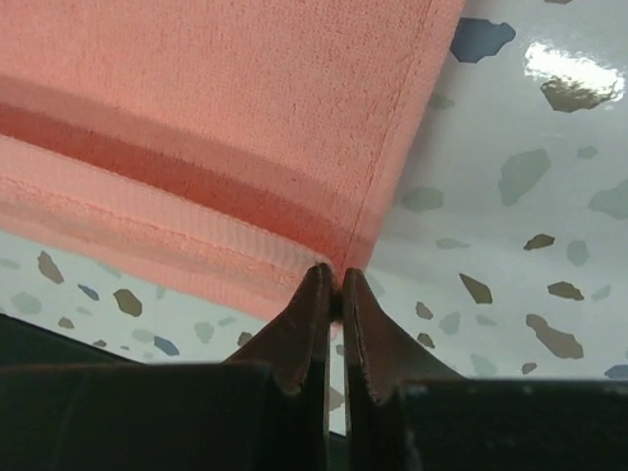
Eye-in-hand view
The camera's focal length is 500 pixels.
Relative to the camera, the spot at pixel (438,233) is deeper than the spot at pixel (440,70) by 1.6 inches.
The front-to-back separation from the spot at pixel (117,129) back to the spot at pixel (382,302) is 1.2 inches.
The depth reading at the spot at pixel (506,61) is 5.2 inches.
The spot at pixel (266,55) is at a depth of 5.7 inches.
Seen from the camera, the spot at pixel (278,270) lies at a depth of 6.4 inches.
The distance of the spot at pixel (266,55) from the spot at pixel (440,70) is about 2.0 inches.
